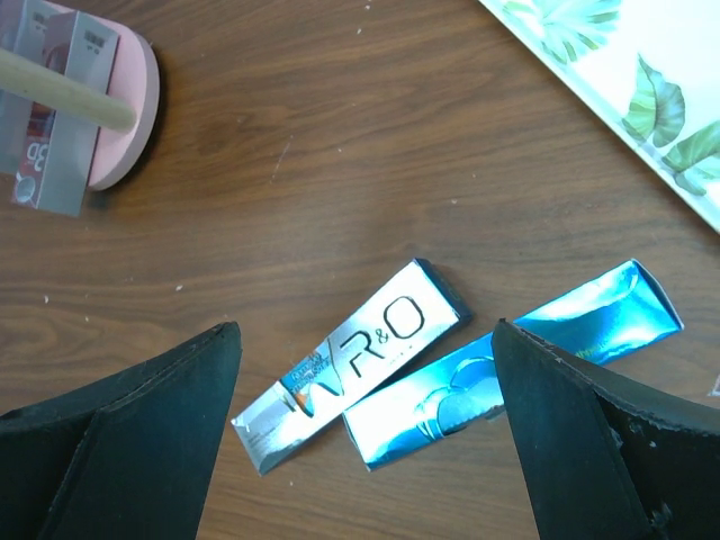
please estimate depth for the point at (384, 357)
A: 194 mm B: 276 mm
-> B
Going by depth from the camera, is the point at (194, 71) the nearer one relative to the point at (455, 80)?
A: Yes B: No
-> B
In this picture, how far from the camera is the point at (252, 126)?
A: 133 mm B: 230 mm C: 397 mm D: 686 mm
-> C
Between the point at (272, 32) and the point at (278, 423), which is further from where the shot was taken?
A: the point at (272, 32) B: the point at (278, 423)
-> A
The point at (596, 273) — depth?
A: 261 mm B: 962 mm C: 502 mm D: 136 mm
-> A
